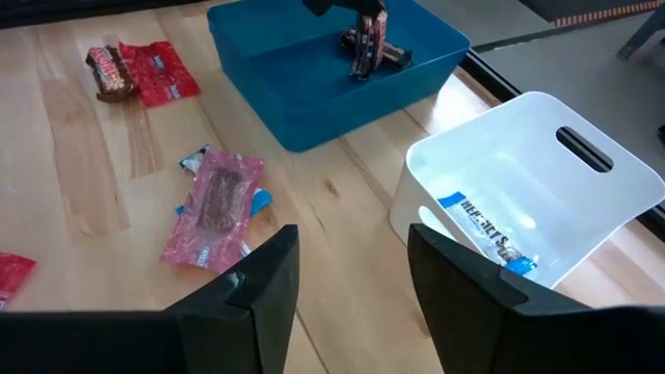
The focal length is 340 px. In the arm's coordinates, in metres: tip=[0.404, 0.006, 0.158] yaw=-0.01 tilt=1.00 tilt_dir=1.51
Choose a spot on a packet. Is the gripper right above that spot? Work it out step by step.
Packet: pixel (493, 242)
Where the gripper would land: (326, 349)
Gap right in the picture ≈ 0.144 m
Gap up in the picture ≈ 0.087 m
Picture right, in the arm's axes = (cos(yaw), sin(yaw)) = (cos(-0.01), sin(-0.01)) = (1.000, -0.010)
Picture up, in the arm's axes = (-sin(yaw), cos(yaw)) = (0.010, 1.000)
Move = gap right · picture right + gap up · picture up = 0.144 · (1.000, -0.010) + 0.087 · (0.010, 1.000) = (0.145, 0.086) m
Goal = tip + move = (0.404, 0.006) + (0.145, 0.086) = (0.549, 0.092) m
Distance to move = √(0.145² + 0.086²) = 0.169 m
Lined up (within 0.02 m)? 0.169 ≥ 0.02, so no
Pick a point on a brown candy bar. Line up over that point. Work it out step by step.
Brown candy bar: pixel (116, 84)
Where the gripper would land: (326, 349)
Gap right in the picture ≈ -0.225 m
Gap up in the picture ≈ 0.241 m
Picture right, in the arm's axes = (cos(yaw), sin(yaw)) = (cos(-0.01), sin(-0.01)) = (1.000, -0.010)
Picture up, in the arm's axes = (-sin(yaw), cos(yaw)) = (0.010, 1.000)
Move = gap right · picture right + gap up · picture up = -0.225 · (1.000, -0.010) + 0.241 · (0.010, 1.000) = (-0.223, 0.243) m
Goal = tip + move = (0.404, 0.006) + (-0.223, 0.243) = (0.181, 0.249) m
Distance to move = √((-0.223)² + 0.243²) = 0.330 m
Lined up to begin with (within 0.02 m)? 0.330 ≥ 0.02, so no
